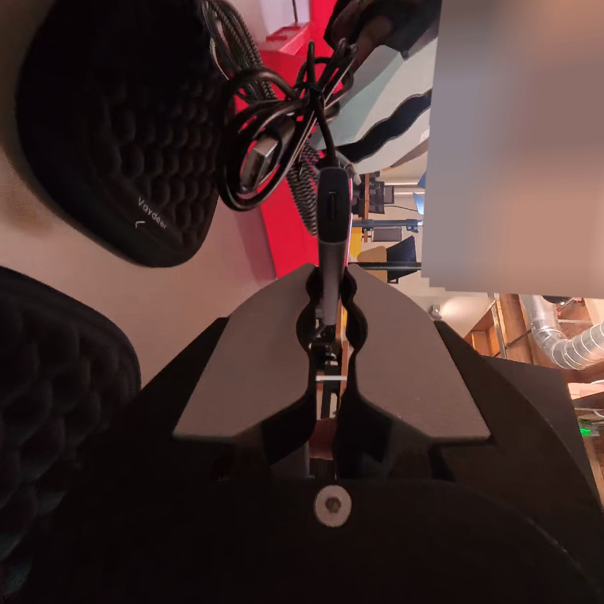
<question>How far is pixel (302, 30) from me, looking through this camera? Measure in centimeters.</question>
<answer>35.6 centimeters</answer>
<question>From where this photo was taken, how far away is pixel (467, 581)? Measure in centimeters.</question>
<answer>4.2 centimeters</answer>
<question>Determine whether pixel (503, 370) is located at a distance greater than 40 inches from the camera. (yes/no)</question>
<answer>no</answer>
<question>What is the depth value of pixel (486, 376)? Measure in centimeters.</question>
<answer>7.4 centimeters</answer>
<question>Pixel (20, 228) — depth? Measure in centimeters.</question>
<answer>13.3 centimeters</answer>
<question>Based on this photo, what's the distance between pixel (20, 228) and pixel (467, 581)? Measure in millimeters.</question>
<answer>171 millimeters</answer>
